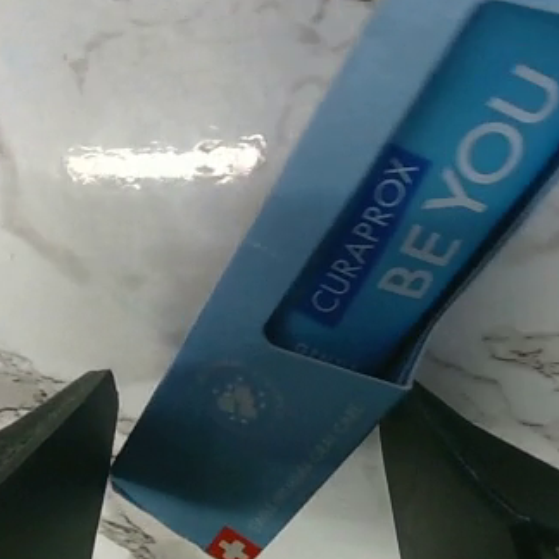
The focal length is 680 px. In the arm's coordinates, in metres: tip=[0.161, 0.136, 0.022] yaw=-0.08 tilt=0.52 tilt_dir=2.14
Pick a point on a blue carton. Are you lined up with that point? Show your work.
Blue carton: pixel (537, 0)
Where the gripper would land: (244, 388)
Gap right in the image ≈ 0.049 m
Gap up in the image ≈ 0.079 m
Image right, in the arm's axes = (cos(yaw), sin(yaw)) = (cos(-0.08), sin(-0.08)) = (0.997, -0.080)
Image up, in the arm's axes = (-sin(yaw), cos(yaw)) = (0.080, 0.997)
Move = gap right × image right + gap up × image up = 0.049 × (0.997, -0.080) + 0.079 × (0.080, 0.997) = (0.055, 0.075) m
Target = tip + move = (0.161, 0.136) + (0.055, 0.075) = (0.216, 0.211) m
Length of the move = √(0.055² + 0.075²) = 0.093 m
Lined up (within 0.02 m)? 0.093 ≥ 0.02, so no
